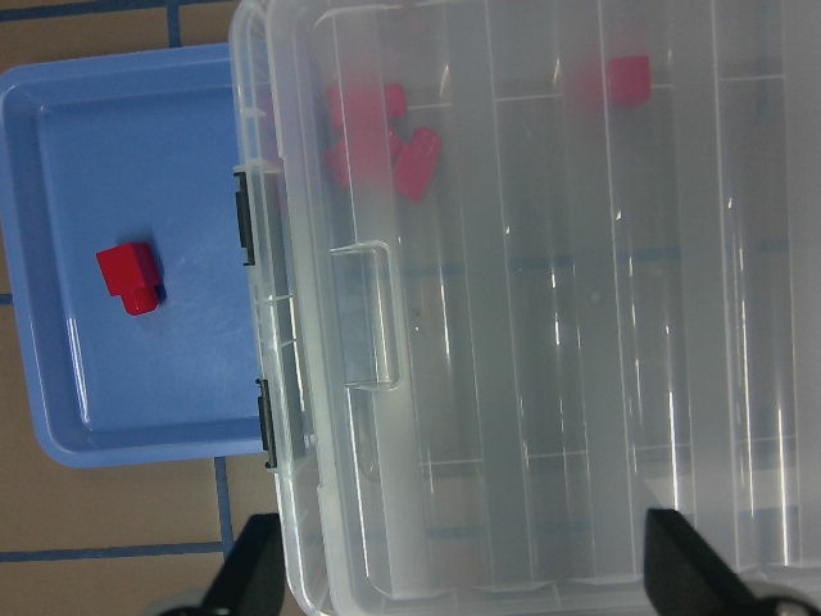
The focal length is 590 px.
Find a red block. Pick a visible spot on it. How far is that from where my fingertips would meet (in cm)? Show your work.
Where the fingertips would meet: at (460, 523), depth ≈ 16.0 cm
Red block: at (126, 263), depth ≈ 47.8 cm
Forward = object depth - fingertip depth = 47.8 - 16.0 = 31.8 cm
Right of the fingertips ≈ -24.3 cm
Down from the fingertips ≈ -9.5 cm
Total distance = sqrt(forward^2 + right^2 + down^2) = sqrt(31.8^2 + (-24.3)^2 + (-9.5)^2) = 41.1 cm
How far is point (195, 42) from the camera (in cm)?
48.7
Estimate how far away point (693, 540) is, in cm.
12.7
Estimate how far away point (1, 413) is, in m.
0.522
